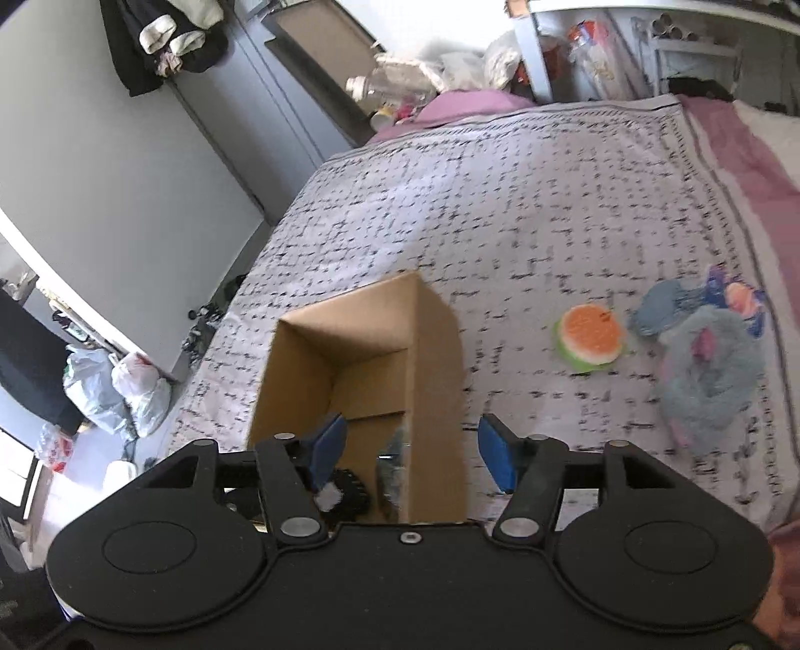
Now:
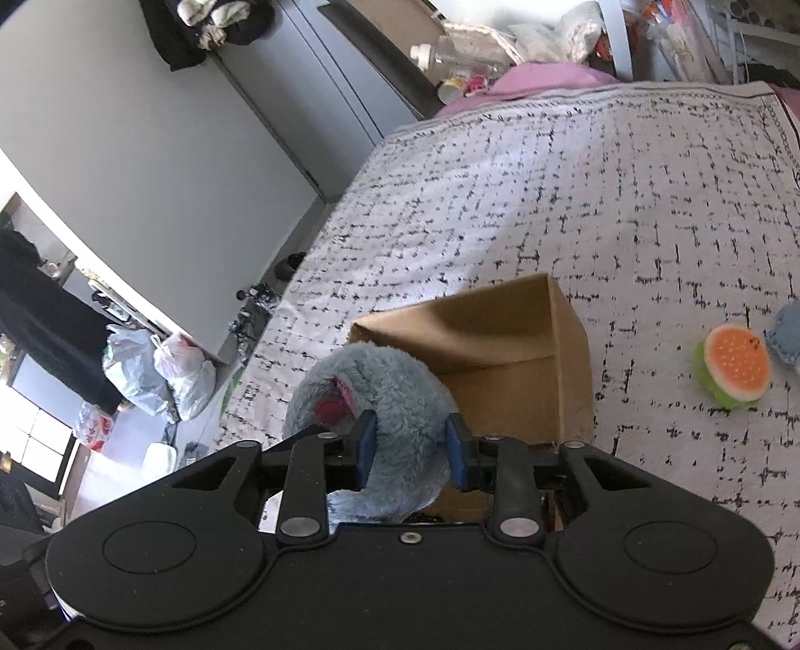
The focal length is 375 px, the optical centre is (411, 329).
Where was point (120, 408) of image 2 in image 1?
[80, 429]
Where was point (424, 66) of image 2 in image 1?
[358, 97]
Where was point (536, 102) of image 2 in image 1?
[453, 129]
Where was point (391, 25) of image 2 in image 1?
[331, 58]
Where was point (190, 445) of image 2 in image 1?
[149, 461]
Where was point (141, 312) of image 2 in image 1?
[99, 332]
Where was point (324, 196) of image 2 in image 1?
[270, 220]
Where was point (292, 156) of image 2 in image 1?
[240, 180]
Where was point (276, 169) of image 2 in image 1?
[225, 193]
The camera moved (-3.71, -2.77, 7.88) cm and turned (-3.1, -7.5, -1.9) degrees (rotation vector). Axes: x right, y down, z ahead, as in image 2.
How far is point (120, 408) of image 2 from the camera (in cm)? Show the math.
Same point in image 1: (80, 429)
Lens distortion: too large to triangulate
Depth by eye ≈ 162.2 cm
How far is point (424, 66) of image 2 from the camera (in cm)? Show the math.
Same point in image 1: (358, 97)
Lens distortion: too large to triangulate
Depth by eye ≈ 69.3 cm
